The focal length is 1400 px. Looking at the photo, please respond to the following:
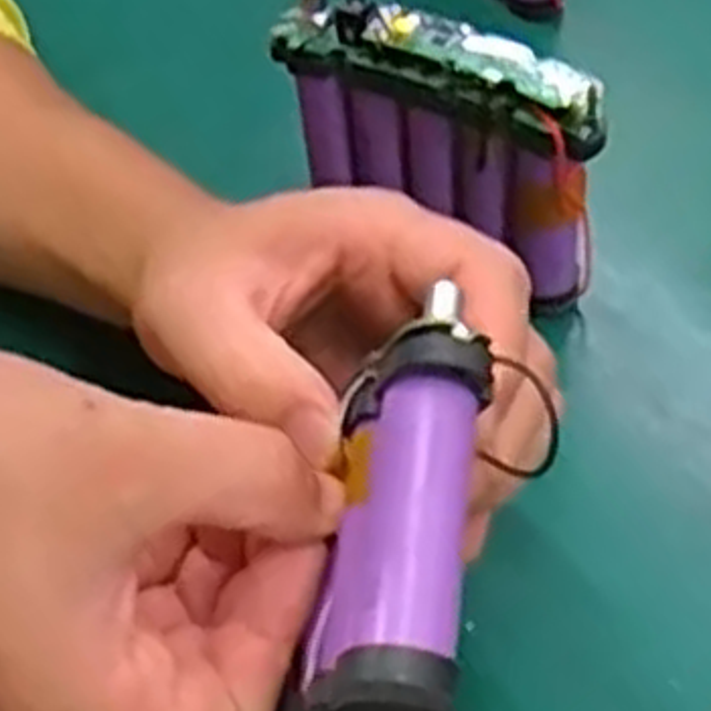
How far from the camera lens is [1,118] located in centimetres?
46.6

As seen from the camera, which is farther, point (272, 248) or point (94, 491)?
point (272, 248)

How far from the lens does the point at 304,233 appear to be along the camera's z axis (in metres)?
0.365

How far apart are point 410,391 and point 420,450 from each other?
1.5cm

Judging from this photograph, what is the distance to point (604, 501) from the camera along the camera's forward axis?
0.423 meters

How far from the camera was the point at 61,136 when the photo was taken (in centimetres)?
45.9

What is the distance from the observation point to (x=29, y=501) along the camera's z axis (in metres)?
0.283

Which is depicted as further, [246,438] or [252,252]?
[252,252]

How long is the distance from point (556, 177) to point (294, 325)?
0.109m

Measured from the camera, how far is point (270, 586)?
0.323m

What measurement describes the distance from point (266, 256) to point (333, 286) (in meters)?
0.019

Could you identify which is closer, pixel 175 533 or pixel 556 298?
pixel 175 533

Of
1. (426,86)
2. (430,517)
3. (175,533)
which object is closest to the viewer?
(430,517)

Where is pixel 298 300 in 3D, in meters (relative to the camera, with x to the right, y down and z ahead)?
(-0.015, -0.015, 0.370)

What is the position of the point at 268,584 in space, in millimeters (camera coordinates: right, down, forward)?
(-20, 53, 323)

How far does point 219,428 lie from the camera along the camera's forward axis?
0.305 m

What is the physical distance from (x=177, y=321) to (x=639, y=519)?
0.157 meters

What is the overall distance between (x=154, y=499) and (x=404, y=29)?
21.0 cm

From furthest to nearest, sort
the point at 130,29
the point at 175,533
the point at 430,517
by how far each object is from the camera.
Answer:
the point at 130,29 → the point at 175,533 → the point at 430,517

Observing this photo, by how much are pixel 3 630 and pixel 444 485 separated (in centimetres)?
9.5

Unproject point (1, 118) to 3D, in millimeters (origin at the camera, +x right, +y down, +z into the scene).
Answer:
(-119, -79, 466)

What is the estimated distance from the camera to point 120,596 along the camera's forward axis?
301 mm

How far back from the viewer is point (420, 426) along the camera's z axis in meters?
0.298
